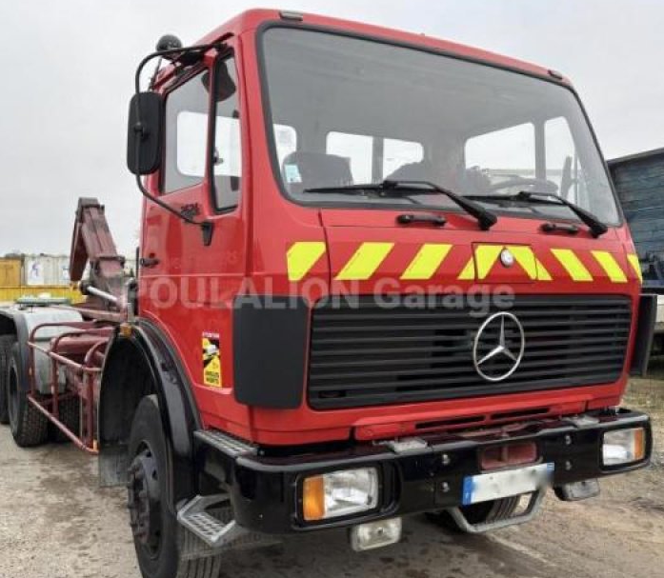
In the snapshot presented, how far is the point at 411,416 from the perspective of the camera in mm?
2653

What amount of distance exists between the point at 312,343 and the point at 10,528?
2737 mm

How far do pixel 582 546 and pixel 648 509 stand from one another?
2.97ft

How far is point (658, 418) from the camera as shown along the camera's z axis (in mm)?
6762

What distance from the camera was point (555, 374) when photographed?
3039 millimetres

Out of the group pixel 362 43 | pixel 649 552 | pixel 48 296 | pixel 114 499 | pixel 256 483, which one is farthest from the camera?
pixel 48 296

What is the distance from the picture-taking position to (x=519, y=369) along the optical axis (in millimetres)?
2897

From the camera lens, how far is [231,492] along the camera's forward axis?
2.50m

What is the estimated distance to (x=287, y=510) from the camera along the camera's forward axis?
2.34 meters

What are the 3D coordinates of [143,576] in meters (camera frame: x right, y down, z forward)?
(-0.90, 1.38, 3.24)

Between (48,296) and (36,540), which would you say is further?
(48,296)

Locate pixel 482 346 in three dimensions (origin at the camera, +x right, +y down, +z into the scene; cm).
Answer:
(61, 23, 276)

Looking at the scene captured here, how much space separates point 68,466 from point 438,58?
4.26 m

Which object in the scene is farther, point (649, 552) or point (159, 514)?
point (649, 552)

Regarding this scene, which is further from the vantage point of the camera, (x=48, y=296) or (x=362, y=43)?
(x=48, y=296)

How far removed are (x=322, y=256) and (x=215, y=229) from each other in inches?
22.1

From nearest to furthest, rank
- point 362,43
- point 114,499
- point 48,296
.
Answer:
point 362,43
point 114,499
point 48,296

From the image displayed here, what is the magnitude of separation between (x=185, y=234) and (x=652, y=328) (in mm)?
2252

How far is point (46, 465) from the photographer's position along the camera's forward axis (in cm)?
543

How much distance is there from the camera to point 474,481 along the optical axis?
8.74 ft

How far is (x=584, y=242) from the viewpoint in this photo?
307 centimetres

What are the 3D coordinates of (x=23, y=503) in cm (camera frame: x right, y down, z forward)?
(-205, 143, 449)

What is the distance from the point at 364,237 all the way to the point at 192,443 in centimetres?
112
